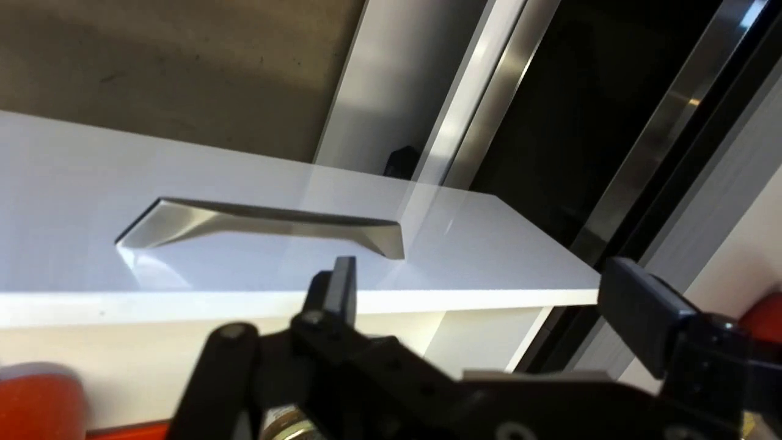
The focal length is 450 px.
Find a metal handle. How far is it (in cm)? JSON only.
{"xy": [263, 223], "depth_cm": 26.4}
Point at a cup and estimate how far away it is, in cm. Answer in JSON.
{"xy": [36, 407], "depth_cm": 32.8}
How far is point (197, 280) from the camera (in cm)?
22.3
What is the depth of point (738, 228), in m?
0.344
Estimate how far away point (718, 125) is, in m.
0.412
